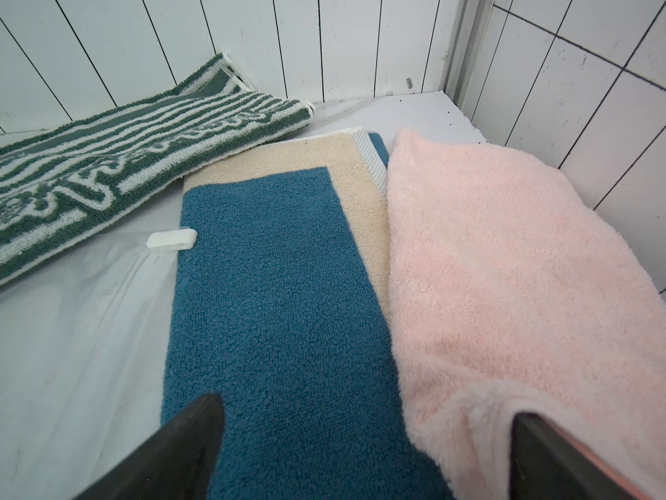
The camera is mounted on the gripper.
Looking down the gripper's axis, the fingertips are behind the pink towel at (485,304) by 6.7 centimetres.
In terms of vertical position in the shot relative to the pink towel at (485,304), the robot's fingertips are further down.
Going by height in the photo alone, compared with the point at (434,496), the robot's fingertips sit higher.
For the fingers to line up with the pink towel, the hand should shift 7.2 centimetres right.
